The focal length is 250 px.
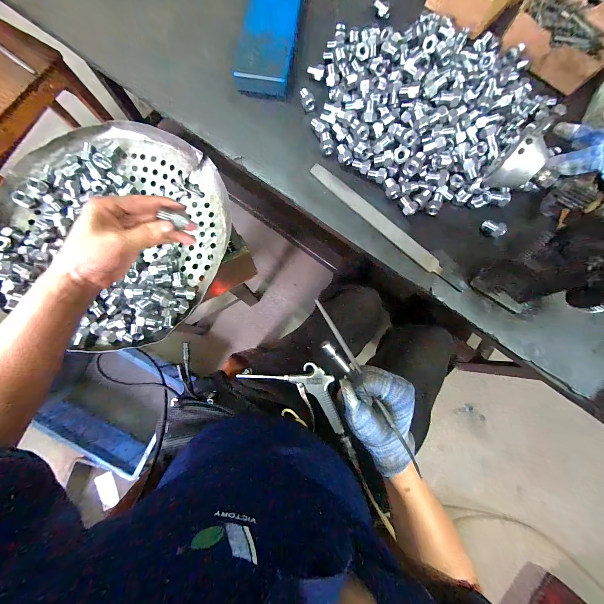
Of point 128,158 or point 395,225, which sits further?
point 128,158

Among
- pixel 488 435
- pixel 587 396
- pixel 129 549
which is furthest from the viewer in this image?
pixel 488 435

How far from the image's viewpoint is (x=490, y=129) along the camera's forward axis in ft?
1.266

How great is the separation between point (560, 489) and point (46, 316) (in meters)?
1.504

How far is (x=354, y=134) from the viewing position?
15.75 inches

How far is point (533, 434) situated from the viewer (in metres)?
0.937

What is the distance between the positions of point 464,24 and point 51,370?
0.811 metres

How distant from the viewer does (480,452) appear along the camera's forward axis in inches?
35.95

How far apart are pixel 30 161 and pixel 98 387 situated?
0.724 m

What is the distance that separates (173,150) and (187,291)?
259mm

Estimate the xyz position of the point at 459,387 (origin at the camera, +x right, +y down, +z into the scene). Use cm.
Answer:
(57.3, 30.9, 92.7)

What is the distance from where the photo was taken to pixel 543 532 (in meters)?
0.862

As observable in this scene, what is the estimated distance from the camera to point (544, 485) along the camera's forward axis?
0.907 m

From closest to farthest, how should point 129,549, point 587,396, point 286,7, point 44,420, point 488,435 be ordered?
point 129,549 → point 587,396 → point 286,7 → point 44,420 → point 488,435

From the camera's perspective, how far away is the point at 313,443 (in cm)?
41.5

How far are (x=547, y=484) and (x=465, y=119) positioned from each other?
1.242 metres

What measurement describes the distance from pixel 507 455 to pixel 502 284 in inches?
35.37

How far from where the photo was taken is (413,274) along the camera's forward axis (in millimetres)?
398

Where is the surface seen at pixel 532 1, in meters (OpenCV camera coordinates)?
(0.399, -0.521, 0.442)

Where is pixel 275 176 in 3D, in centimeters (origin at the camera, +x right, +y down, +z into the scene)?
(-4.4, -21.0, 42.7)

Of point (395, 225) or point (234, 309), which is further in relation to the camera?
point (234, 309)

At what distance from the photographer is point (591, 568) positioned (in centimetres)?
84.6

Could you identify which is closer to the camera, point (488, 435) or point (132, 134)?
point (132, 134)
